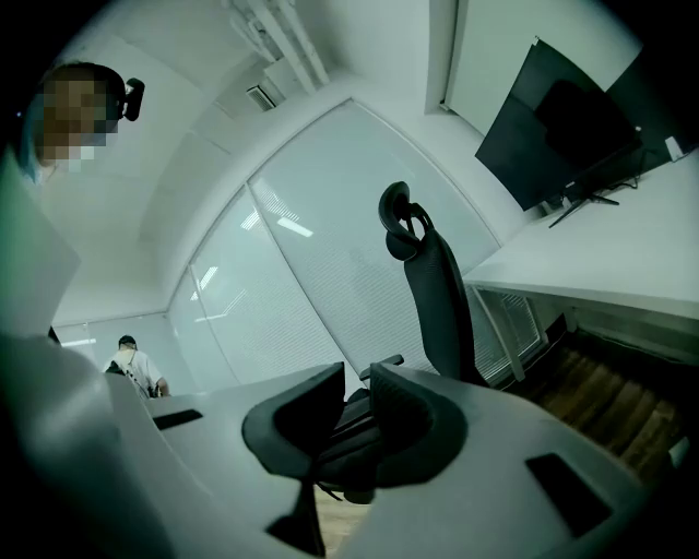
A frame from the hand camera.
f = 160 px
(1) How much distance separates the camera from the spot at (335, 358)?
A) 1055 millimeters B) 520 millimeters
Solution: A) 1055 millimeters
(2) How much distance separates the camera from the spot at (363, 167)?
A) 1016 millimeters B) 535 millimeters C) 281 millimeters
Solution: A) 1016 millimeters
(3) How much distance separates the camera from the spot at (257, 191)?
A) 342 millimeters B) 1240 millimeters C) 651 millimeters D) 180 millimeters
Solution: B) 1240 millimeters
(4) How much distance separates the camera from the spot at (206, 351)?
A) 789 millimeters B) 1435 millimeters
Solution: B) 1435 millimeters
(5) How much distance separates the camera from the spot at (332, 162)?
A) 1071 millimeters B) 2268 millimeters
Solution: A) 1071 millimeters
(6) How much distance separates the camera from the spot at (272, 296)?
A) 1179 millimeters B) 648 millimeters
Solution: A) 1179 millimeters
